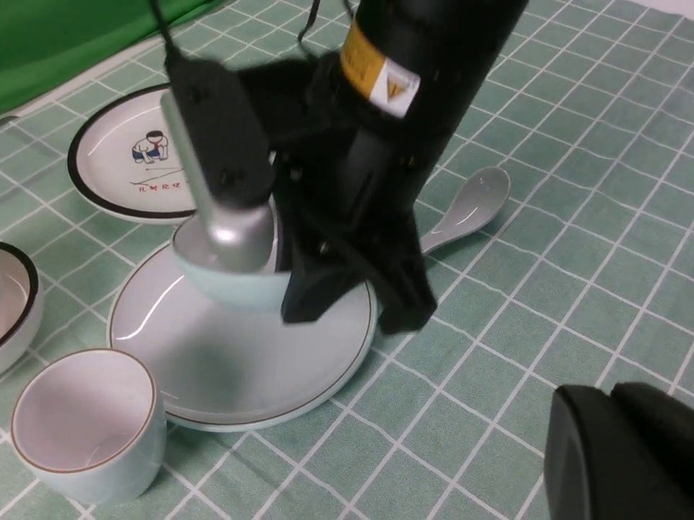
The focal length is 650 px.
Question: How far from the camera would you say point (170, 299) is?
Answer: 46.6 cm

Question: What's the camera depth reading for point (211, 21)?
Answer: 74.9 cm

Question: depth of point (128, 312)
Answer: 44.8 cm

Question: For my depth test, please say which of point (592, 295) and point (317, 482) is the farther object.
Answer: Point (592, 295)

Question: Estimate how far from the lens point (399, 286) is.
Answer: 27.9 cm

Question: What depth would a depth sensor at the camera report for point (429, 189)?
Answer: 55.7 cm

Question: Could you work out the distance between point (170, 299) and point (211, 21)?
Answer: 41.3 cm

